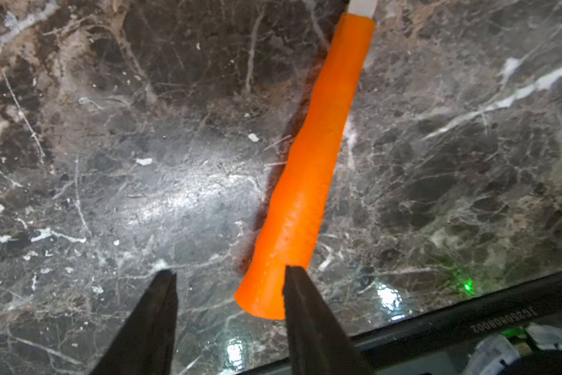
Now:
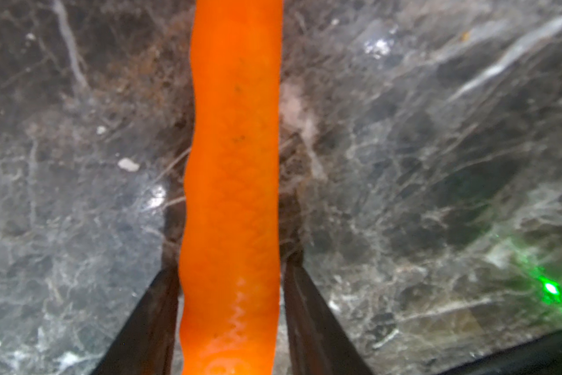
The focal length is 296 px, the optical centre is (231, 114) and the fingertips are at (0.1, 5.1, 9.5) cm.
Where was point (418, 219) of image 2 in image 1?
[397, 204]
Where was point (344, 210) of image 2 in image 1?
[360, 190]
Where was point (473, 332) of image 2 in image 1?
[418, 293]
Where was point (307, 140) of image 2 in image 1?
[350, 145]
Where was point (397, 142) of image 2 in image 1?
[393, 156]
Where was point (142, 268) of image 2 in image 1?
[235, 204]
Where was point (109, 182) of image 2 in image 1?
[239, 145]
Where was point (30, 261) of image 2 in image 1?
[170, 185]
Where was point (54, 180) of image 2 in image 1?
[209, 137]
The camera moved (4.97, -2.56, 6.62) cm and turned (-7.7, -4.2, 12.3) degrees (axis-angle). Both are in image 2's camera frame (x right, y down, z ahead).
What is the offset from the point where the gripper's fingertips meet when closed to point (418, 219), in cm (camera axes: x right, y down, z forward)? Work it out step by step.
Same point in image 1: (397, 204)
Lens distortion: small
Without the rotation = (397, 204) rotated by (7.7, 4.2, -12.3) degrees = (434, 125)
Disparity in y = 125 - 219 = -94 px
Pixels from centre = 125 - 114 = 11 px
Depth = (focal length * move down - pixels from centre * move ahead) / disparity = (296 * (-2.56) - 11 * 6.62) / (-94) = (-757.76 - 72.82) / (-94) = -830.58 / (-94) = 8.8 cm
Right of the camera ≈ 5.6 cm
Down from the camera ≈ 2.9 cm
From the fingertips = (right, down, depth) - fingertips = (5.6, 2.9, 8.8) - (0.1, 5.1, 9.5) = (5.5, -2.2, -0.7) cm
Between the fingers? no
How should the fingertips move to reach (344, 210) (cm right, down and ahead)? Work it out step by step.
Same point in image 1: (360, 190)
Lens distortion: small
Without the rotation = (360, 190) rotated by (7.7, 4.2, -12.3) degrees = (393, 119)
Disparity in y = 119 - 210 = -91 px
Pixels from centre = 119 - 114 = 5 px
Depth = (focal length * move down - pixels from centre * move ahead) / disparity = (296 * (-2.56) - 5 * 6.62) / (-91) = (-757.76 - 33.1) / (-91) = -790.86 / (-91) = 8.7 cm
Right of the camera ≈ 3.3 cm
Down from the camera ≈ 2.6 cm
From the fingertips = (right, down, depth) - fingertips = (3.3, 2.6, 8.7) - (0.1, 5.1, 9.5) = (3.2, -2.5, -0.8) cm
Between the fingers? no
